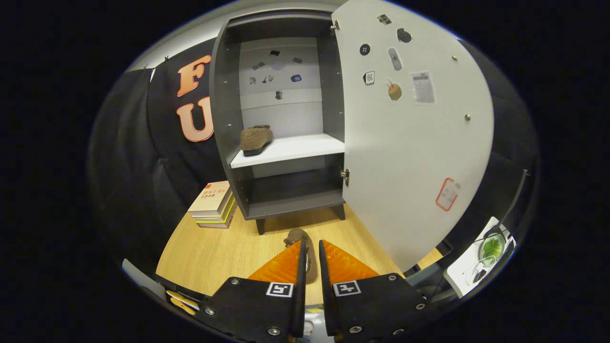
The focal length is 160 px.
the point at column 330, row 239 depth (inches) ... 18
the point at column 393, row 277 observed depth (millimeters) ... 63
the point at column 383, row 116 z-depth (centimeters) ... 25
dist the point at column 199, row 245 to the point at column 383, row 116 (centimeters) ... 71
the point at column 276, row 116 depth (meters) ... 0.60
